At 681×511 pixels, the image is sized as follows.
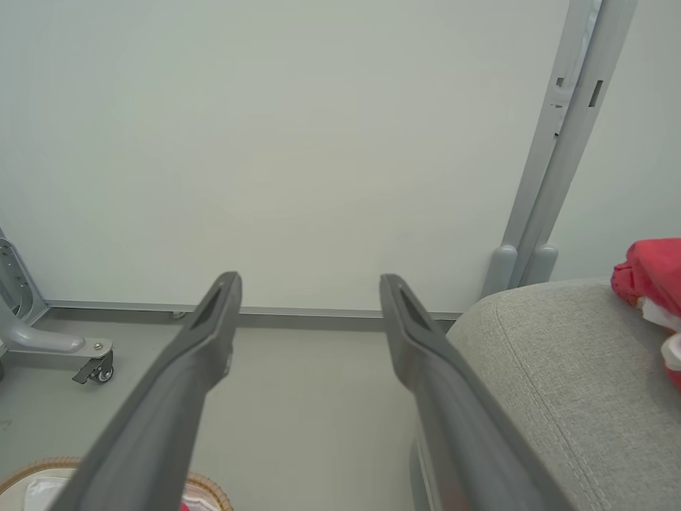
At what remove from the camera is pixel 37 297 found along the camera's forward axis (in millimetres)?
692

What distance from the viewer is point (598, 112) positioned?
1.741ft

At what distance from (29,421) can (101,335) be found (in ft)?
0.718

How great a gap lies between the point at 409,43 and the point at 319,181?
22.9cm

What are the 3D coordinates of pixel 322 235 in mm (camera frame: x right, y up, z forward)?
(-33, 35, 631)

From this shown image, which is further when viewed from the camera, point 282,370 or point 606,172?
point 282,370

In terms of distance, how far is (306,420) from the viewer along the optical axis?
1.947 ft

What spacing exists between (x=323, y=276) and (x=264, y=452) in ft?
1.041

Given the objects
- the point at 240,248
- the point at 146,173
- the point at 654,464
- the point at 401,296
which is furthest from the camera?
the point at 240,248

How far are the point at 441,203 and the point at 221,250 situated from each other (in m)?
0.403

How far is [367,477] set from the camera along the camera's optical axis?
52.4cm

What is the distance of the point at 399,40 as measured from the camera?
0.472m

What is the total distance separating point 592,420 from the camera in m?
0.249

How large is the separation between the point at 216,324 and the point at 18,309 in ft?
2.917

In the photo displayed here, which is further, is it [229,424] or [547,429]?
[229,424]

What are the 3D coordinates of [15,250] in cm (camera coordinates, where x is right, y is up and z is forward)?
(-67.4, 0.9, 63.3)

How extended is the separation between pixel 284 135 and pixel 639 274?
1.471ft

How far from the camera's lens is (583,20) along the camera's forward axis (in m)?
0.472

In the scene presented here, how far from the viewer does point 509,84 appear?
50.9 centimetres

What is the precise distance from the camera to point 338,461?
1.772 ft

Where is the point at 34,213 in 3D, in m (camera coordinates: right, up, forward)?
(-0.585, 0.080, 0.591)

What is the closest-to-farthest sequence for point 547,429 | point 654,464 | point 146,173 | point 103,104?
point 654,464
point 547,429
point 103,104
point 146,173
